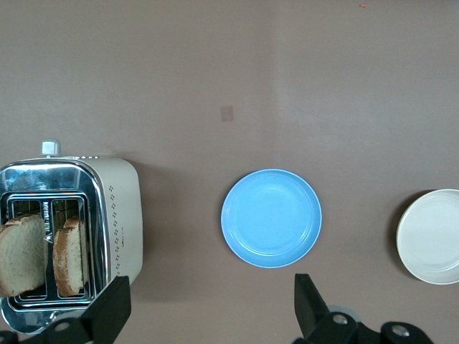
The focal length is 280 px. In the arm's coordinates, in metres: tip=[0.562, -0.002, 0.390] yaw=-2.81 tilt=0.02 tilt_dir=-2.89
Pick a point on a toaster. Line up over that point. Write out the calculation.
Toaster: pixel (54, 186)
Going straight down, the gripper lands at: (224, 188)
Error right in the image: about -0.226 m
Error up in the image: about 0.031 m
Image right, in the arm's axes = (cos(yaw), sin(yaw)) = (cos(-2.81), sin(-2.81)) = (-0.946, -0.326)
Image up, in the arm's axes = (-sin(yaw), cos(yaw)) = (0.326, -0.946)
Move = error right * image right + error up * image up = -0.226 * (-0.946, -0.326) + 0.031 * (0.326, -0.946) = (0.224, 0.044) m
New position = tip + move = (0.562, -0.002) + (0.224, 0.044) = (0.786, 0.042) m
Distance to move = sqrt(0.224^2 + 0.044^2) = 0.228 m
Lined up before moving (within 0.02 m)? 0.228 >= 0.02, so no
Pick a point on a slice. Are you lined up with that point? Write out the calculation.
Slice: pixel (23, 245)
Going straight down, the gripper lands at: (224, 188)
Error right in the image: about -0.267 m
Error up in the image: about -0.045 m
Image right, in the arm's axes = (cos(yaw), sin(yaw)) = (cos(-2.81), sin(-2.81)) = (-0.946, -0.326)
Image up, in the arm's axes = (-sin(yaw), cos(yaw)) = (0.326, -0.946)
Move = error right * image right + error up * image up = -0.267 * (-0.946, -0.326) + (-0.045) * (0.326, -0.946) = (0.238, 0.130) m
New position = tip + move = (0.562, -0.002) + (0.238, 0.130) = (0.800, 0.128) m
Distance to move = sqrt(0.238^2 + 0.130^2) = 0.271 m
Lined up (within 0.02 m)? 0.271 >= 0.02, so no
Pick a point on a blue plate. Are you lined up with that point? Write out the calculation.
Blue plate: pixel (271, 213)
Going straight down, the gripper lands at: (224, 188)
Error right in the image: about 0.095 m
Error up in the image: about -0.052 m
Image right, in the arm's axes = (cos(yaw), sin(yaw)) = (cos(-2.81), sin(-2.81)) = (-0.946, -0.326)
Image up, in the arm's axes = (-sin(yaw), cos(yaw)) = (0.326, -0.946)
Move = error right * image right + error up * image up = 0.095 * (-0.946, -0.326) + (-0.052) * (0.326, -0.946) = (-0.107, 0.018) m
New position = tip + move = (0.562, -0.002) + (-0.107, 0.018) = (0.455, 0.016) m
Distance to move = sqrt((-0.107)^2 + 0.018^2) = 0.109 m
Lined up (within 0.02 m)? 0.109 >= 0.02, so no
